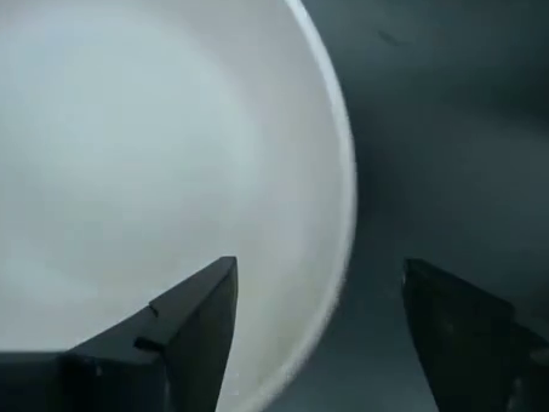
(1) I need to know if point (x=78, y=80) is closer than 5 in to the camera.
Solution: No.
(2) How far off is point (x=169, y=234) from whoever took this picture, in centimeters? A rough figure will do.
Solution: Close to 18 cm.
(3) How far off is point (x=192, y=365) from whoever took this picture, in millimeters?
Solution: Its depth is about 70 mm.
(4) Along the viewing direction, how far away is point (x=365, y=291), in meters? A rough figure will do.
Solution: Somewhere near 0.18 m.
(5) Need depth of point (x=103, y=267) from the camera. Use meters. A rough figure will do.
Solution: About 0.18 m.
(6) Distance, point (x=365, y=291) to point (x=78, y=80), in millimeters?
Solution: That's roughly 160 mm.
